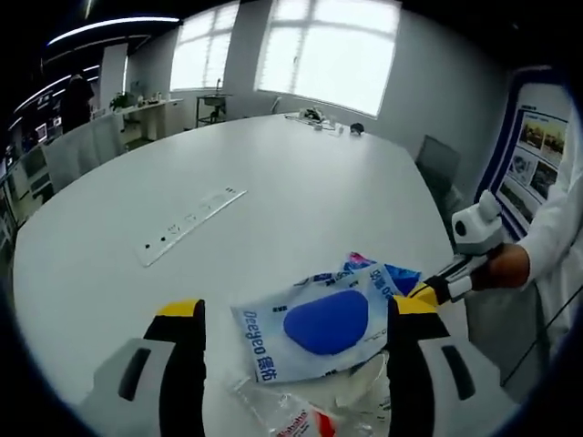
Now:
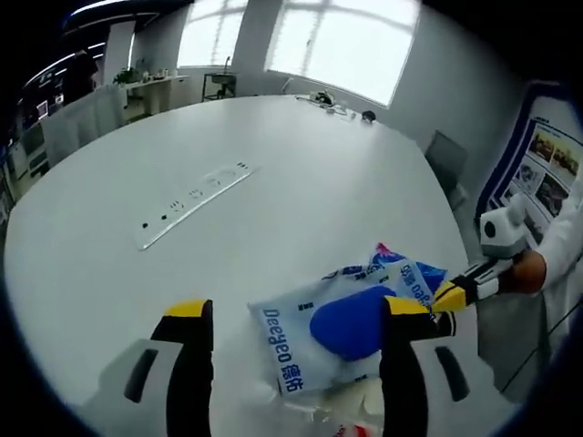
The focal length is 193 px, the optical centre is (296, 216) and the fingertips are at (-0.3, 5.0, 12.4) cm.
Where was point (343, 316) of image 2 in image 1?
[313, 316]
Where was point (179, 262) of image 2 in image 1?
[177, 275]
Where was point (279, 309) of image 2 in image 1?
[256, 311]
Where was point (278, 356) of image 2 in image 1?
[254, 349]
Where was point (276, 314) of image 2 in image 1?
[254, 315]
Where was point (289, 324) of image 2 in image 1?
[264, 323]
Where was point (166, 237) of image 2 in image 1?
[166, 255]
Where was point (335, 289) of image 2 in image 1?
[307, 293]
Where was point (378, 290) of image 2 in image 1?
[348, 294]
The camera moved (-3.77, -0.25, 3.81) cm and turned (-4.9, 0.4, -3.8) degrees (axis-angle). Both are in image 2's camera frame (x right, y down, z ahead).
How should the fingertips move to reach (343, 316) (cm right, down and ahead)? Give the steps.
In image 1: (313, 316)
Lens distortion: too large to triangulate
Estimated depth ≈ 17.7 cm
Right of the camera ≈ 4.9 cm
Down from the camera ≈ 10.4 cm
Offset = (right, down, depth) - fingertips = (4.9, 10.4, 17.7) - (-0.3, 5.0, 12.4) = (5.2, 5.4, 5.3) cm
Between the fingers? no
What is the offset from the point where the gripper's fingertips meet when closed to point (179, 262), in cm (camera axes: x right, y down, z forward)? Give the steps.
In image 1: (177, 275)
Lens distortion: too large to triangulate
Estimated depth ≈ 19.9 cm
Right of the camera ≈ -14.3 cm
Down from the camera ≈ 5.6 cm
Offset = (right, down, depth) - fingertips = (-14.3, 5.6, 19.9) - (-0.3, 5.0, 12.4) = (-14.0, 0.6, 7.5) cm
Between the fingers? no
